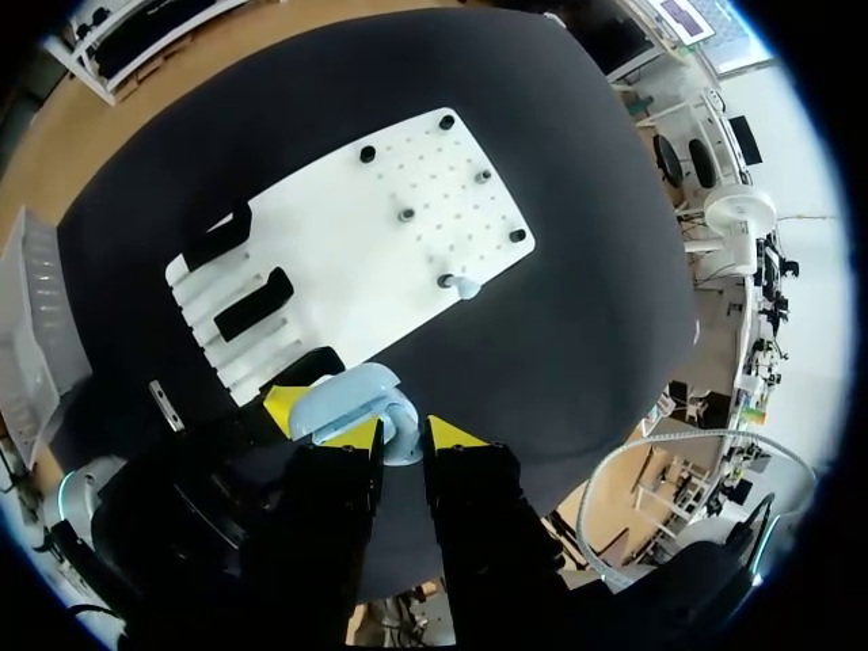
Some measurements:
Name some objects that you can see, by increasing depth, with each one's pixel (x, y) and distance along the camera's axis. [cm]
black plastic part: [214, 243], 16.7 cm
black plastic part: [278, 288], 16.8 cm
black plastic part: [319, 362], 18.2 cm
white pegboard: [365, 233], 21.2 cm

